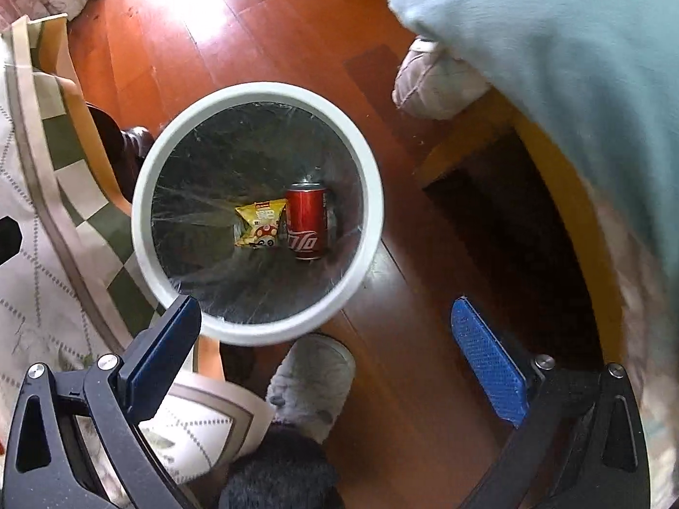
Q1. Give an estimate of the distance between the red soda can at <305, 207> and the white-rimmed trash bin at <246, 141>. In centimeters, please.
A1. Around 14.3 cm.

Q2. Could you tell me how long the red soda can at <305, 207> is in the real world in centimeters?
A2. Around 11.6 cm.

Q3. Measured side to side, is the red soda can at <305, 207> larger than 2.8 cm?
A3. Yes.

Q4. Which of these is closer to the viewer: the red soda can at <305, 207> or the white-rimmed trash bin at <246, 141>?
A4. The white-rimmed trash bin.

